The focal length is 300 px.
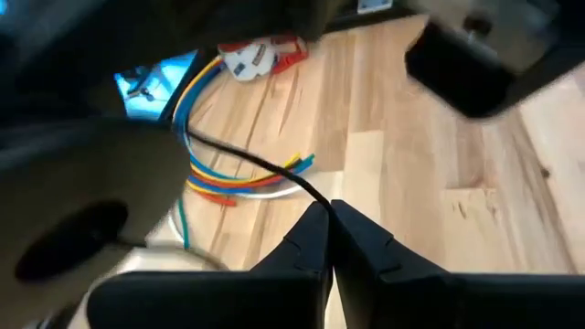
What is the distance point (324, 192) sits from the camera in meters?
0.301

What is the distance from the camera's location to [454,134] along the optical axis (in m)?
0.292

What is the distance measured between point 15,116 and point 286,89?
1.261 ft

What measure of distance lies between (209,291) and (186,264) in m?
0.297

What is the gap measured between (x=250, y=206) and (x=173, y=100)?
0.263 m

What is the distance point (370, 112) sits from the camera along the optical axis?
347mm

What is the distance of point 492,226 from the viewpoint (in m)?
0.231

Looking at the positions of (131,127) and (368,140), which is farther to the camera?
(368,140)

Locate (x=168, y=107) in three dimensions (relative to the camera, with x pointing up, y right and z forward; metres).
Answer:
(0.095, -0.200, 0.467)

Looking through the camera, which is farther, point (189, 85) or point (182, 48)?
point (189, 85)

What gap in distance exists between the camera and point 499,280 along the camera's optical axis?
3.4 cm

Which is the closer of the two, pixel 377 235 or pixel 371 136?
pixel 377 235

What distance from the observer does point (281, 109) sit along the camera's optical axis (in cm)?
40.4

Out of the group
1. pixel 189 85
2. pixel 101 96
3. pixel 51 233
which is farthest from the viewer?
pixel 189 85

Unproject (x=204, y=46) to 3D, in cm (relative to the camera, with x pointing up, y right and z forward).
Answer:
(3.5, -2.7, 8.6)

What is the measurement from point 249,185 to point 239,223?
4.1 cm

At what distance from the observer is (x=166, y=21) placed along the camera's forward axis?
0.073 m

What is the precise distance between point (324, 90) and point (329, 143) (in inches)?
3.90

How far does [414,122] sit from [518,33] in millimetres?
270

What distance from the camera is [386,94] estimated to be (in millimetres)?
357

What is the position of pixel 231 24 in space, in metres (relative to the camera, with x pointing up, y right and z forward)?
(0.041, -0.018, 0.085)

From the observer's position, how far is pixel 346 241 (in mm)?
76

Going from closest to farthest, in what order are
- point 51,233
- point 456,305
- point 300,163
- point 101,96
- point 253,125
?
point 456,305, point 51,233, point 101,96, point 300,163, point 253,125
